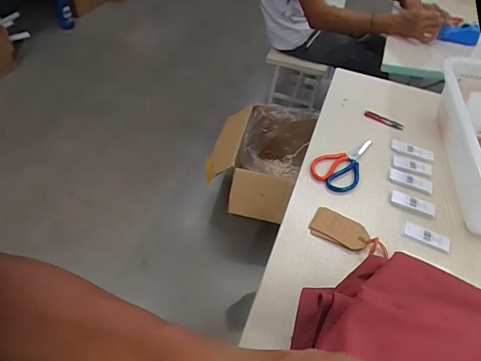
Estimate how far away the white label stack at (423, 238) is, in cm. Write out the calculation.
Opposite edges: (402, 226), (450, 246)
Real size ≈ 9.7 cm
Size in the image = sqrt((450 - 402)^2 + (246 - 226)^2) = 52 px
Focal length ≈ 350 px
Distance = focal length * real size / size in the image = 350 * 9.7 / 52 = 65.3 cm
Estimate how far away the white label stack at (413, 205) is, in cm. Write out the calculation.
Opposite edges: (390, 196), (436, 211)
Real size ≈ 9.8 cm
Size in the image = sqrt((436 - 390)^2 + (211 - 196)^2) = 48 px
Distance = focal length * real size / size in the image = 350 * 9.8 / 48 = 71.5 cm
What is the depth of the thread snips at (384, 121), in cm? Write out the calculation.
Opposite edges: (364, 112), (403, 128)
Real size ≈ 10.7 cm
Size in the image = sqrt((403 - 364)^2 + (128 - 112)^2) = 42 px
Distance = focal length * real size / size in the image = 350 * 10.7 / 42 = 89.2 cm
